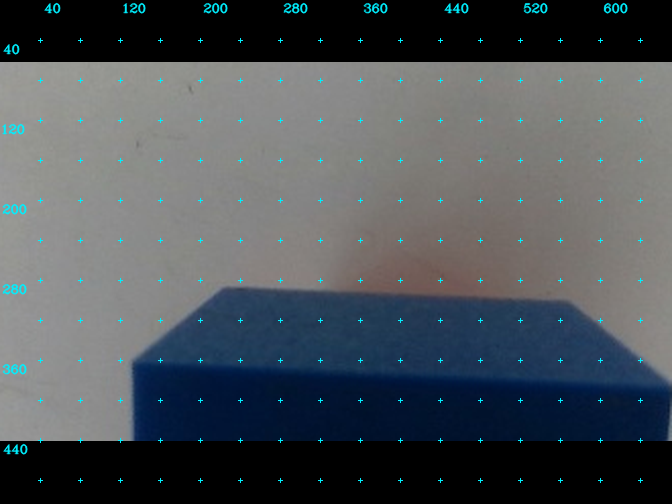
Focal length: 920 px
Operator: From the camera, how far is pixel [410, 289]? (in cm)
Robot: 22.9
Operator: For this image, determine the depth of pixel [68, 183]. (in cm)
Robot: 23.1
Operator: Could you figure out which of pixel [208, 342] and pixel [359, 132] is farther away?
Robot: pixel [359, 132]
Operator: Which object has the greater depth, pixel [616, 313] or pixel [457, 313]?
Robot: pixel [616, 313]
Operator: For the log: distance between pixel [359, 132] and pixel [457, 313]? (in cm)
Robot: 9.0
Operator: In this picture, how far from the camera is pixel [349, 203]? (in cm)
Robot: 23.1
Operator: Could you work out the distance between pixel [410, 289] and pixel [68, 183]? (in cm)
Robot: 9.0
